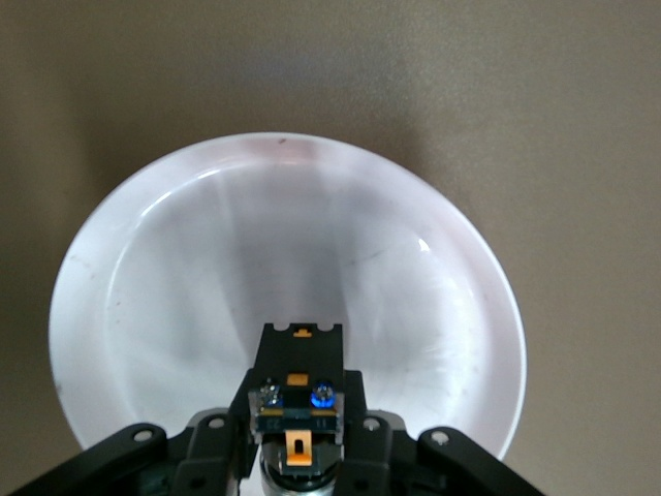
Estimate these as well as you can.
Measured in 3D, the distance from the spot at (185, 57) to the spot at (187, 453) is 13.4 cm.
Judging by eye, the spot at (377, 74) is 14.5 cm from the camera.
The spot at (187, 453) is at a depth of 10.9 cm.
Between the spot at (389, 23) and the spot at (366, 343), the lens is nearest to the spot at (389, 23).
Measured from the camera, the spot at (250, 103) is 15.0 cm away.
The depth at the spot at (7, 283) is 17.6 cm.
The distance from the camera to the spot at (185, 57) comes out to 14.8 cm.
The spot at (389, 23) lies at a distance from the spot at (377, 74) of about 1.8 cm.
